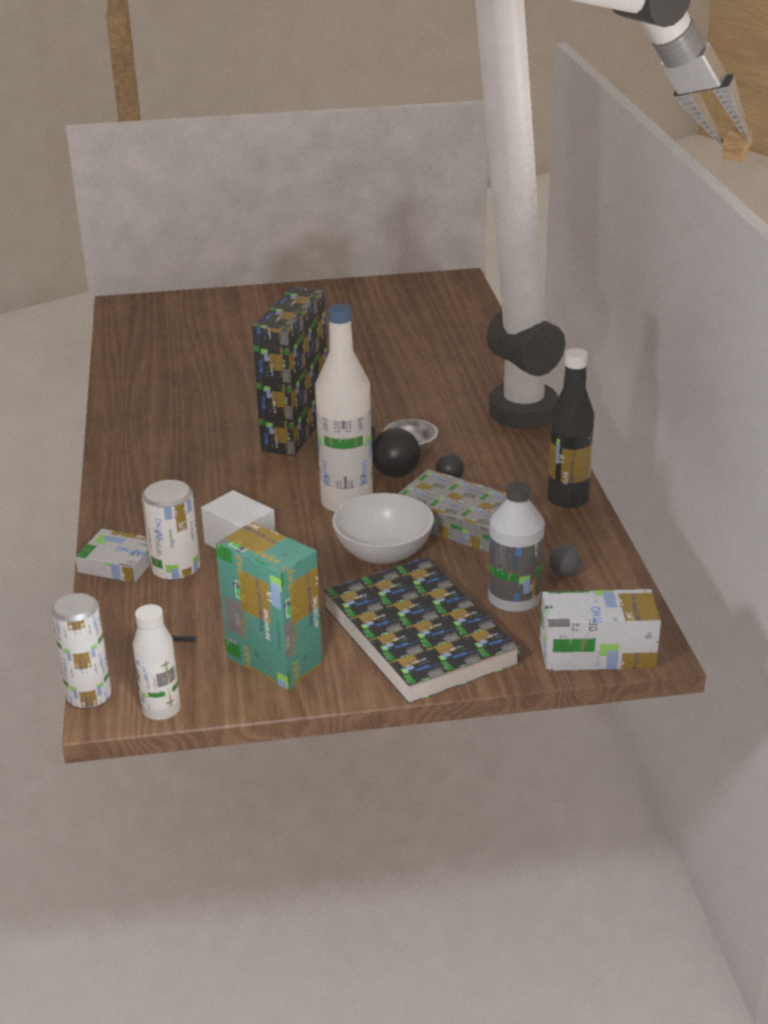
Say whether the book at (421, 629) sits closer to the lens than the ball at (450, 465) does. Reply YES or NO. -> YES.
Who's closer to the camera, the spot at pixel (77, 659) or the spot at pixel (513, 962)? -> The spot at pixel (77, 659).
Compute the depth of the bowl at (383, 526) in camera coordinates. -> 6.4 ft.
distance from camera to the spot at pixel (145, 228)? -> 8.7 ft.
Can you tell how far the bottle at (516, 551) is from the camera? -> 5.7 ft.
